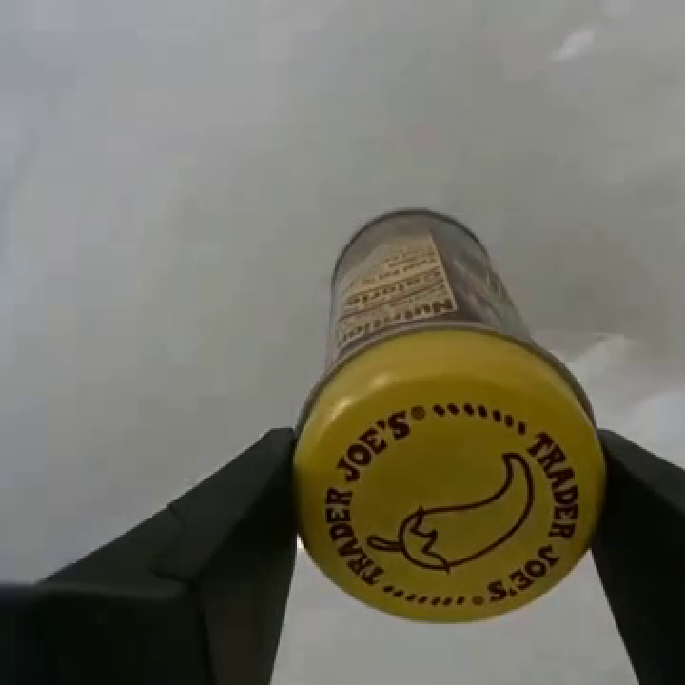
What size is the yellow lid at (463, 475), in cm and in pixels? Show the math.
Real size ≈ 4.5 cm
Edge pixels: (295, 475), (602, 475)
Size in pixels = 602 − 295 = 307 px
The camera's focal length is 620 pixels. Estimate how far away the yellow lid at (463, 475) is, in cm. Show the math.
Depth = focal length × real size / size in pixels = 620 × 4.5 / 307 = 9.1 cm
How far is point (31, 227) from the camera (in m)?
0.259
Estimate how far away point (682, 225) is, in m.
0.207
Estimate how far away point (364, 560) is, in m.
0.098
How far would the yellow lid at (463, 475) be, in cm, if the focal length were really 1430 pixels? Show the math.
Depth = focal length × real size / size in pixels = 1430 × 4.5 / 307 = 21.0 cm
